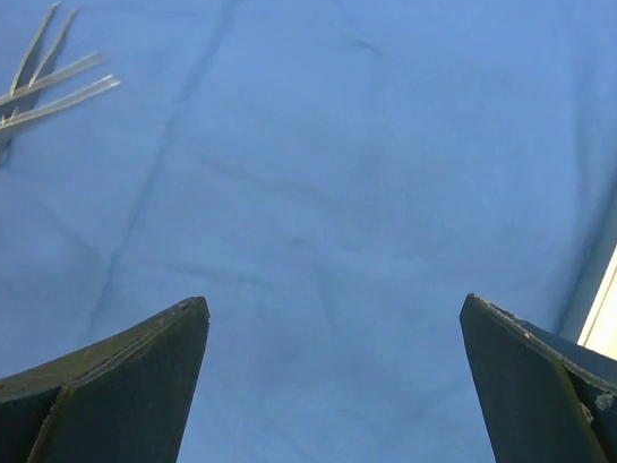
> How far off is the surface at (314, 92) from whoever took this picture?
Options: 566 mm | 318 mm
318 mm
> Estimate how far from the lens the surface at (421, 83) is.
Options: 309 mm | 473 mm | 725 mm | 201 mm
309 mm
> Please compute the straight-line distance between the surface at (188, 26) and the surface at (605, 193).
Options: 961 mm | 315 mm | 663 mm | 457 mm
315 mm
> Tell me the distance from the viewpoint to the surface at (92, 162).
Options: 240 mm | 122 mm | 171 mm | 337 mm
337 mm
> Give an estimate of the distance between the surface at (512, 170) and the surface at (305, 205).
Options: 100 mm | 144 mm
144 mm
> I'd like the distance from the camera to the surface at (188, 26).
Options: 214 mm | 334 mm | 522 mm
334 mm
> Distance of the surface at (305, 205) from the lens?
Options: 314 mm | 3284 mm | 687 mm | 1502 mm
314 mm
